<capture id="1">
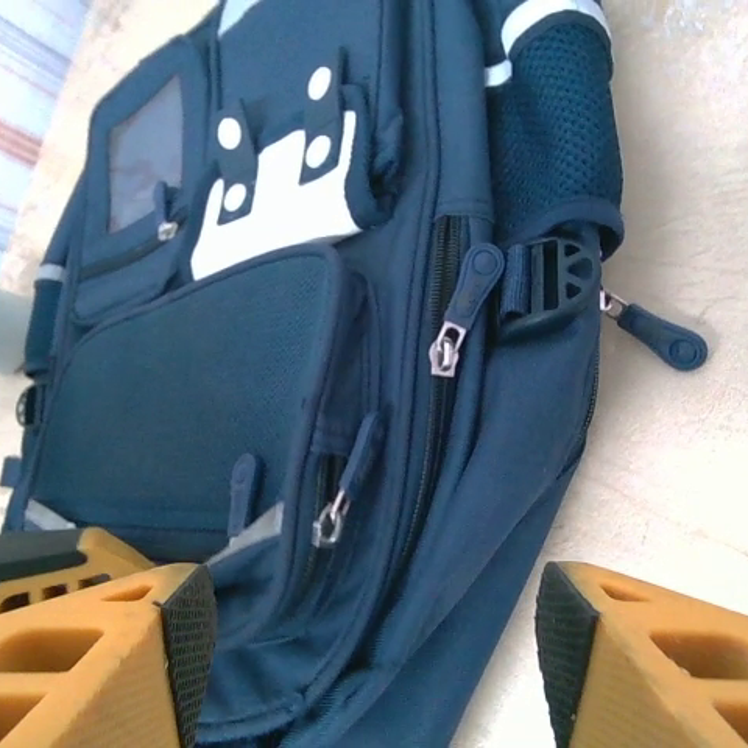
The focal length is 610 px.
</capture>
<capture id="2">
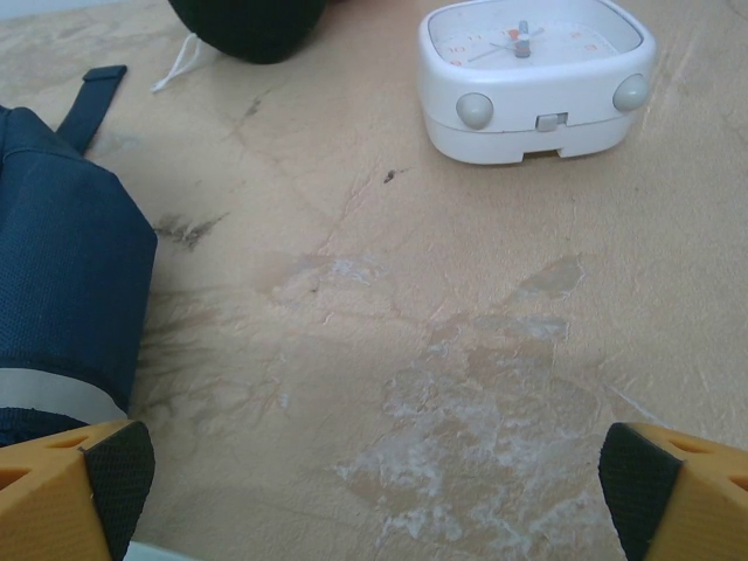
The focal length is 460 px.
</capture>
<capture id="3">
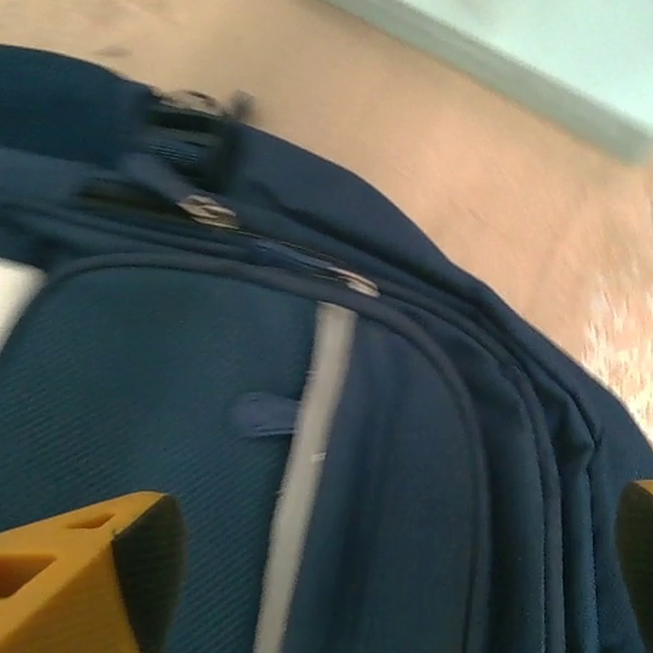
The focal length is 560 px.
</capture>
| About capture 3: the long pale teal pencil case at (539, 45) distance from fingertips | 8.4 in |
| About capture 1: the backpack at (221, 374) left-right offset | 2.4 in left |
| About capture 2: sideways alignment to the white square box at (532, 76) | 2.3 in right |
